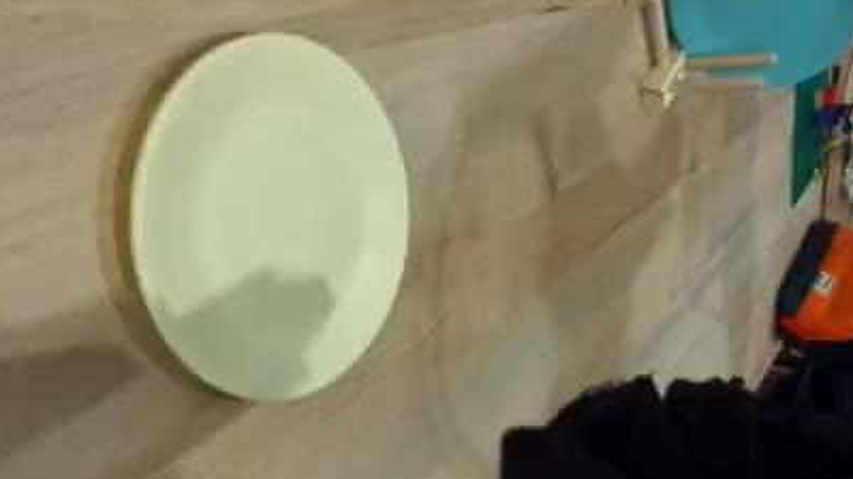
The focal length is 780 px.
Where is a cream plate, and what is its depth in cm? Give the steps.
Pixel: (268, 210)
Edges: (268, 35), (268, 398)
Span in pixels = 398 - 35 = 363 px
True span ~ 11.3 cm
Distance from the camera = focal length * true span / span in pixels = 780 * 11.3 / 363 = 24.3 cm
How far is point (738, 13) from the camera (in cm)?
47.5
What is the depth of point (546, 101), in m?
0.393
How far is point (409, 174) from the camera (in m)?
0.309
